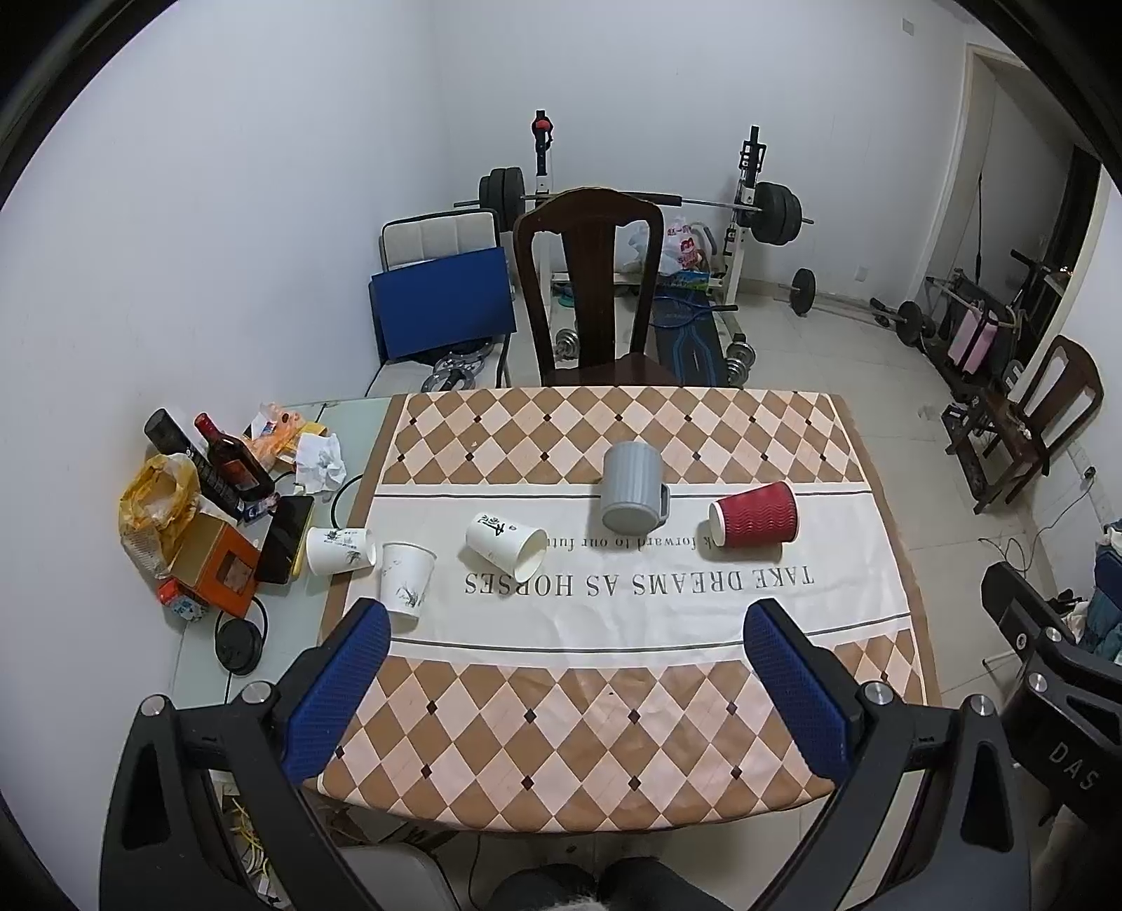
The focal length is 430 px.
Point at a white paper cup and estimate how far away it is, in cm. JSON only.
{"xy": [506, 541], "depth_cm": 51.1}
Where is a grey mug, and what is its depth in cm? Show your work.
Position in the image: (634, 487)
Edges: (633, 536), (636, 440)
Span in pixels = √((636 - 633)² + (536 - 440)²) = 96 px
Physical span ≈ 12.8 cm
Distance = focal length × physical span / span in pixels = 430 × 12.8 / 96 = 57.3 cm
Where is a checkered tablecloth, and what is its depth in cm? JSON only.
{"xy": [617, 708], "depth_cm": 44.4}
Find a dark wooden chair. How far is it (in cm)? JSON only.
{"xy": [589, 280], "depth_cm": 109.5}
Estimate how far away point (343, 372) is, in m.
1.075
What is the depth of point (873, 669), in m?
0.431
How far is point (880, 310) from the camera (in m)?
2.188
